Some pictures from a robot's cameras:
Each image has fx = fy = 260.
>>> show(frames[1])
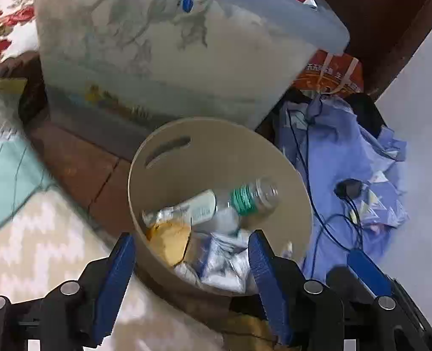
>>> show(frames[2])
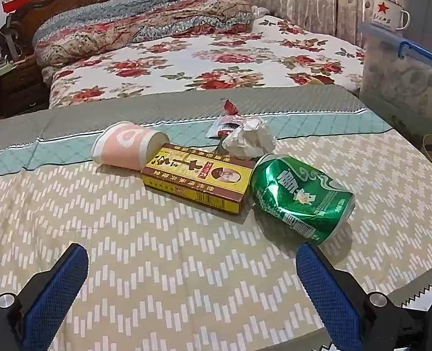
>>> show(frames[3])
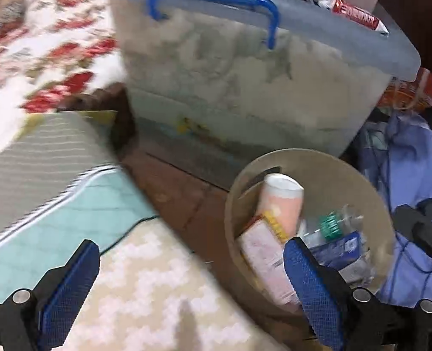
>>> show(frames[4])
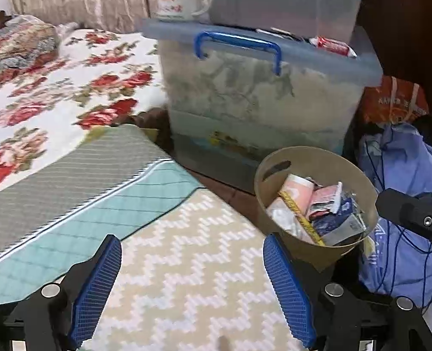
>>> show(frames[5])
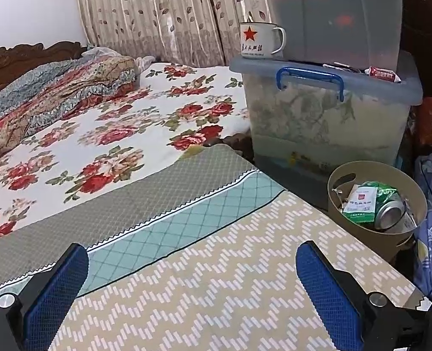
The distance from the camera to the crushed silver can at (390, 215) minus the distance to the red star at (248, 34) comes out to -0.168 m.
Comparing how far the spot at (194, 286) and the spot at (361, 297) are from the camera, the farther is the spot at (194, 286).
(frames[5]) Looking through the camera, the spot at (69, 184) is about 0.689 m away.
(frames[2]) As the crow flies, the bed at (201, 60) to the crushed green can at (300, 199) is 0.894 m.
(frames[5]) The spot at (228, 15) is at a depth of 1.188 m.
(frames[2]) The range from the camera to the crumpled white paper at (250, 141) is 0.325 m.
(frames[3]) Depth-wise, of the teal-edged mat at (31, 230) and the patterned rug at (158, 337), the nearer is the patterned rug.
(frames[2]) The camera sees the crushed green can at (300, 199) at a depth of 0.242 m.
